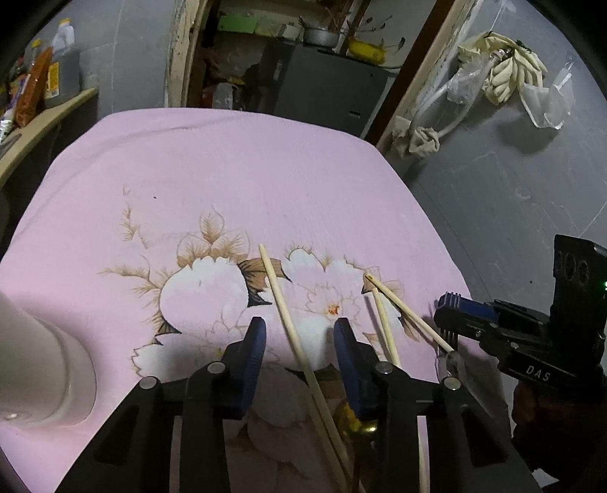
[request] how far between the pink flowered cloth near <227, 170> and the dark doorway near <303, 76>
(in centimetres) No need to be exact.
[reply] 86
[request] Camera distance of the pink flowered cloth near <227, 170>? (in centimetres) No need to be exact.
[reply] 19
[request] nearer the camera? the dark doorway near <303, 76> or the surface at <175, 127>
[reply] surface at <175, 127>
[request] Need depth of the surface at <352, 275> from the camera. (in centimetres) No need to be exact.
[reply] 17
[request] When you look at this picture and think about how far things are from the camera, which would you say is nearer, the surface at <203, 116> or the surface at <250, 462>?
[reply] surface at <250, 462>
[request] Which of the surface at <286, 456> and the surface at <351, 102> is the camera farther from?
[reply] surface at <351, 102>
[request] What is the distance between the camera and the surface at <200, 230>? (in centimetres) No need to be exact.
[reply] 15
